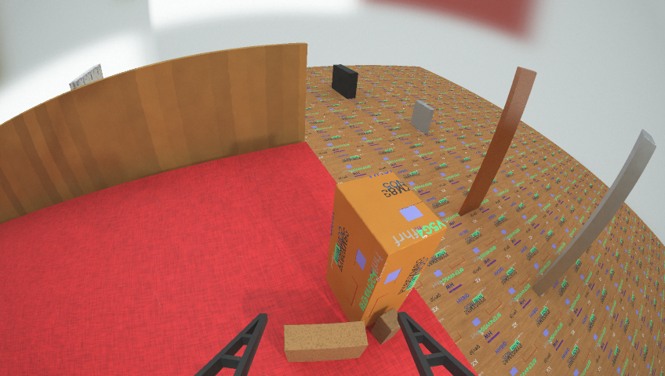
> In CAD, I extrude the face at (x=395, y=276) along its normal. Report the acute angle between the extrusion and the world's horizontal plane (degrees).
0
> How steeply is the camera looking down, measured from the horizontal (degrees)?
40
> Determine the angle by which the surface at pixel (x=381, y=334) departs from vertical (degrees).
0
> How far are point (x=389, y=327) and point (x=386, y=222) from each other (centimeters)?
13
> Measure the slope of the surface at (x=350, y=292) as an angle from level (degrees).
90
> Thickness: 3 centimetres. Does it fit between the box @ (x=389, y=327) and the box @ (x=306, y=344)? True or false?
false
